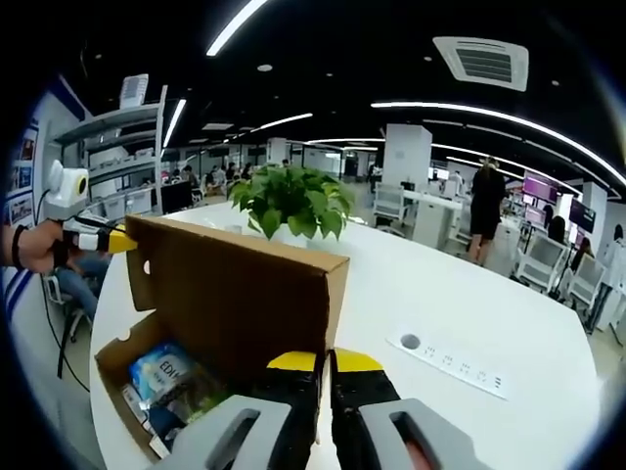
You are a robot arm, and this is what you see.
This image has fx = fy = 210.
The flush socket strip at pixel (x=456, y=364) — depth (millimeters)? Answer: approximately 285mm
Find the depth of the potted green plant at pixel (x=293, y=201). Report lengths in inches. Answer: approximately 21.0in
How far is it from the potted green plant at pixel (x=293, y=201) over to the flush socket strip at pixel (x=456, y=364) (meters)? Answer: approximately 0.534m
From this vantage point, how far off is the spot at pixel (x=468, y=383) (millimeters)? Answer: approximately 241mm
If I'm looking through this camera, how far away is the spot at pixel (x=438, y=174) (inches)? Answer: approximately 205.5in
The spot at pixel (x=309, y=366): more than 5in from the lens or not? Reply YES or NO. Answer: NO
